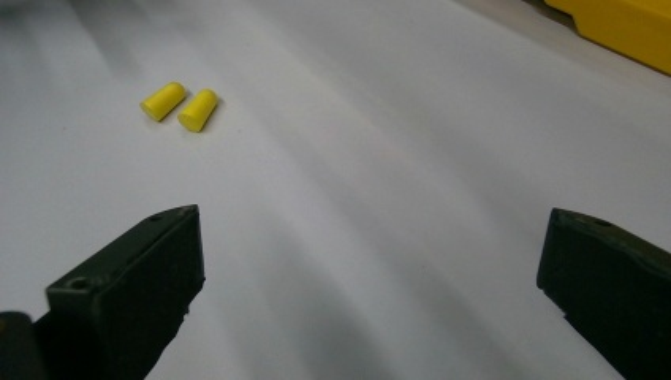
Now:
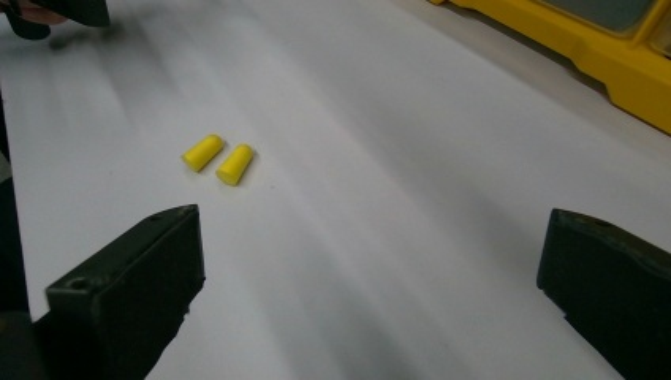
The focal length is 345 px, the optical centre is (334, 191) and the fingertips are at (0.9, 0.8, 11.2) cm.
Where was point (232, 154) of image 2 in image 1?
[195, 99]
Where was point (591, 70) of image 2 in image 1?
[558, 4]
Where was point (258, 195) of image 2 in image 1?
[224, 141]
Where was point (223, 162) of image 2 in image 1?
[186, 108]
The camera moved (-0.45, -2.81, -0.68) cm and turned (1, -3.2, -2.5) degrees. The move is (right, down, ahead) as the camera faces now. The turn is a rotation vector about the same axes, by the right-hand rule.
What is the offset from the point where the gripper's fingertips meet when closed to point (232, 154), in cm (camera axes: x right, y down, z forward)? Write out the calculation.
In image 1: (195, 99)
Lens distortion: small
Without the rotation = (195, 99) rotated by (-1, 3.2, 2.5) degrees = (221, 102)
Shift in y = 102 - 154 = -52 px
Pixels from centre = 102 - 191 = -89 px
Depth = (focal length * move down - pixels from centre * move ahead) / shift = (345 * (-2.81) - (-89) * (-0.68)) / (-52) = (-969.45 - 60.52) / (-52) = -1029.97 / (-52) = 19.8 cm
Right of the camera = (x - centre x) * depth / focal length = (232 - 334) * 19.8 / 345 = -5.9 cm
Down from the camera = (y - centre y) * depth / focal length = (154 - 191) * 19.8 / 345 = -2.1 cm
From the fingertips = (right, down, depth) - fingertips = (-5.9, -2.1, 19.8) - (0.9, 0.8, 11.2) = (-6.8, -2.9, 8.6) cm
Would the fingertips close on that exact spot? no
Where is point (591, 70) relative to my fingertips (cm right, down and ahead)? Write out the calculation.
In image 1: (558, 4)
Lens distortion: small
Without the rotation = (558, 4) rotated by (-1, 3.2, 2.5) degrees = (592, 15)
Shift in y = 15 - 70 = -55 px
Pixels from centre = 15 - 191 = -176 px
Depth = (focal length * move down - pixels from centre * move ahead) / shift = (345 * (-2.81) - (-176) * (-0.68)) / (-55) = (-969.45 - 119.68) / (-55) = -1089.13 / (-55) = 19.8 cm
Right of the camera: about 14.9 cm
Down from the camera: about -7.0 cm
From the fingertips = (right, down, depth) - fingertips = (14.9, -7.0, 19.8) - (0.9, 0.8, 11.2) = (14.0, -7.8, 8.6) cm
Would the fingertips close on that exact spot? no
